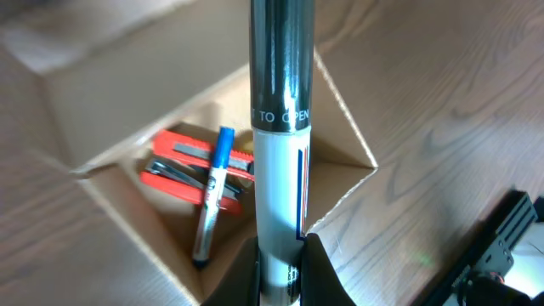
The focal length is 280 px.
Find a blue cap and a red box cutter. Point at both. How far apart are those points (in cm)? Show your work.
Blue cap: at (222, 154), depth ≈ 25.1 cm
Red box cutter: at (176, 147), depth ≈ 25.2 cm
Gap in the image plane ≈ 4.3 cm
Depth gap = 25.2 - 25.1 = 0.1 cm
Distance = sqrt(gap in the image plane^2 + depth gap^2) = sqrt(4.3^2 + 0.1^2) = 4.3 cm
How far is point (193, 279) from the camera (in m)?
0.231
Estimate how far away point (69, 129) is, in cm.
18.8
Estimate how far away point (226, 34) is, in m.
0.227
